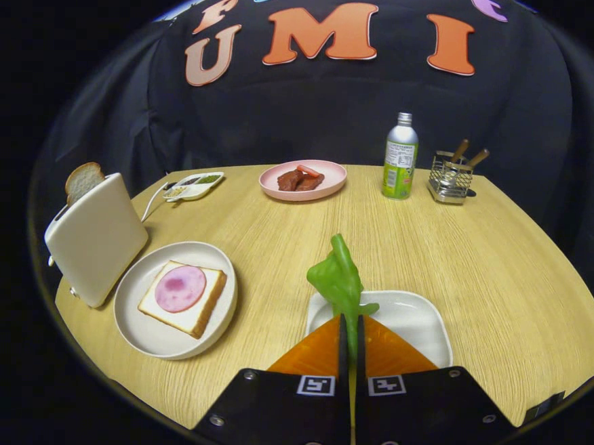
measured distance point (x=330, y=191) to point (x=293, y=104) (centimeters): 43.1
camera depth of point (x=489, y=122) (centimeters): 43.0
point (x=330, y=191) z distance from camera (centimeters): 45.2
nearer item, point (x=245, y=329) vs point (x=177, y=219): point (x=245, y=329)
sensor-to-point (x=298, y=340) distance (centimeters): 19.3
